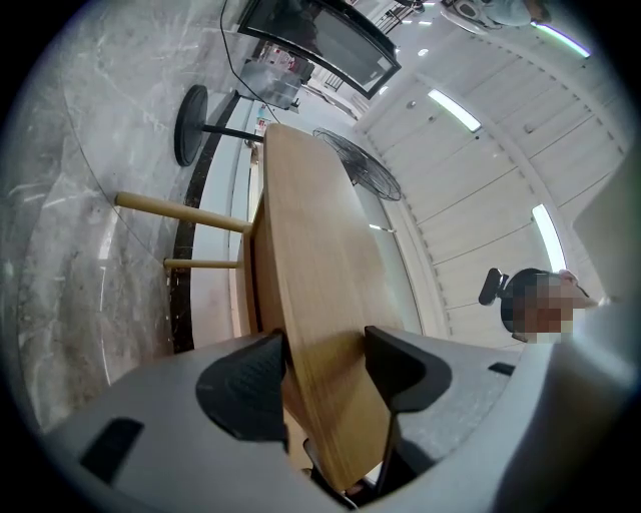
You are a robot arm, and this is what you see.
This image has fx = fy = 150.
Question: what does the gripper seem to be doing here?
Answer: gripping or moving a wooden table

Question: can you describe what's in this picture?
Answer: a sideways fisheye view of a gripper with black fingers at a light wooden table-like piece with legs, with a fan, a dark screen, a shiny grey floor and a person with a blurred face around it.

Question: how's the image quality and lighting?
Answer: it's brightly lit by ceiling lights, with strong fisheye distortion, dark corners and a bit of softness.

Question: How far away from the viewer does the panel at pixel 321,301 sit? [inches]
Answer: about 4 inches

